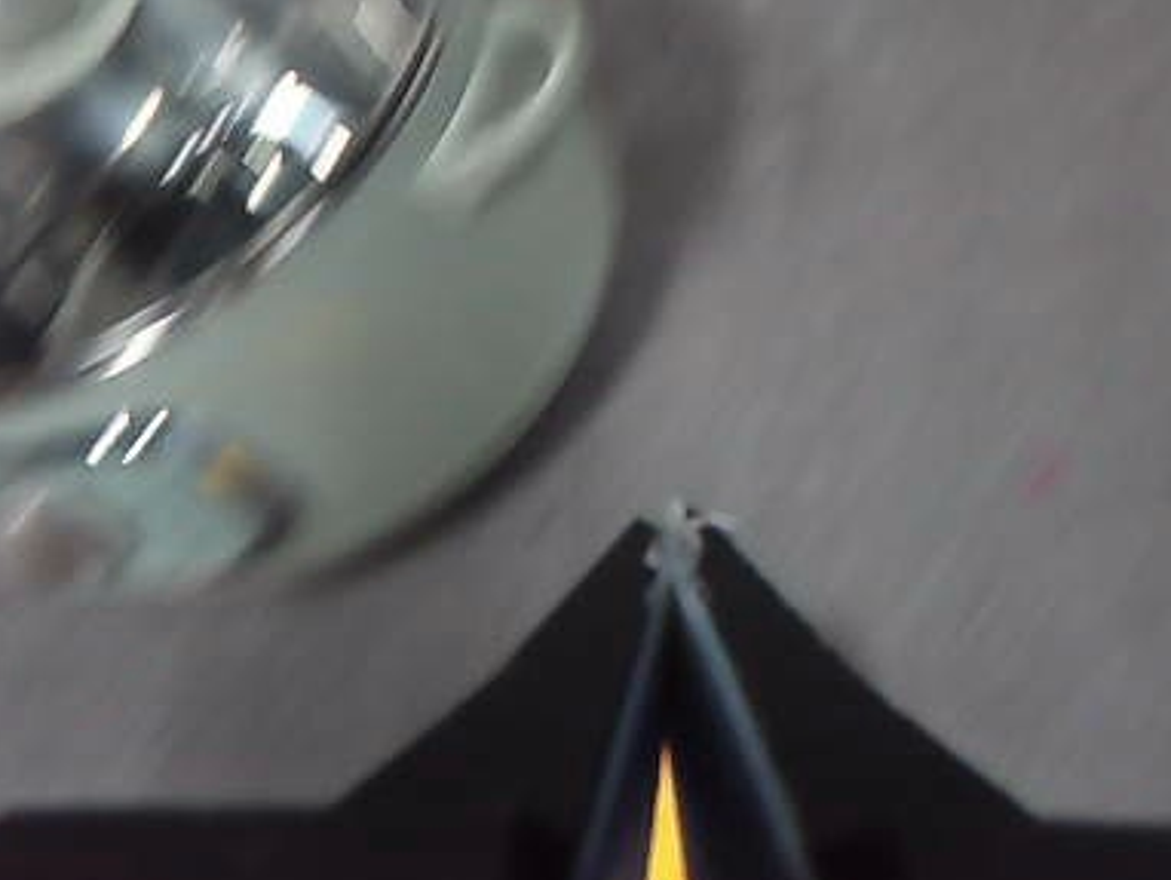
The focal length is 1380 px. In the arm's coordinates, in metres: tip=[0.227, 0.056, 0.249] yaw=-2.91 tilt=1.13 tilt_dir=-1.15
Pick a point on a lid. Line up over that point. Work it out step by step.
Lid: at (121, 118)
Spot straight below the gripper: below the picture
Offset right in the picture: about -0.267 m
Offset up in the picture: about 0.301 m
Picture right, in the arm's axes = (cos(yaw), sin(yaw)) = (cos(-2.91), sin(-2.91)) = (-0.973, -0.230)
Picture up, in the arm's axes = (-sin(yaw), cos(yaw)) = (0.230, -0.973)
Move = offset right * picture right + offset up * picture up = -0.267 * (-0.973, -0.230) + 0.301 * (0.230, -0.973) = (0.329, -0.231) m
Goal = tip + move = (0.227, 0.056) + (0.329, -0.231) = (0.556, -0.175) m
Distance to move = sqrt(0.329^2 + (-0.231)^2) = 0.402 m
Lined up before moving (within 0.02 m)? 0.402 >= 0.02, so no
